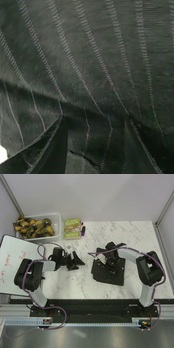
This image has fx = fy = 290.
Camera distance of pixel x=152, y=33? Tell me briefly.
Measured from the camera, pixel x=152, y=33 is 9.7 centimeters away.
What's the camera's distance to pixel x=91, y=61? Tell me briefly.
Seen from the camera, pixel x=91, y=61 lies at a depth of 11.2 centimeters.
What's the as-the-crow-flies distance from pixel x=91, y=61 to pixel x=121, y=36? Tell me briefly.
The estimated distance from pixel x=121, y=36 to pixel x=91, y=61 is 1.7 centimeters.
Find the depth of pixel x=41, y=26. Tell me briefly.
Pixel x=41, y=26 lies at roughly 11.1 centimeters from the camera.
Who's closer to the camera, pixel x=16, y=71 or pixel x=121, y=36? Tell me briefly.
Out of pixel x=16, y=71 and pixel x=121, y=36, closest to the camera is pixel x=121, y=36.
dist pixel x=41, y=26 to pixel x=16, y=71? Tell me briefly.
The straight-line distance between pixel x=41, y=26 and pixel x=16, y=71 is 2.6 centimeters.
camera to pixel x=112, y=103 distance pls
Tell me briefly.
The estimated depth of pixel x=112, y=103 from the camera is 12.3 centimeters.
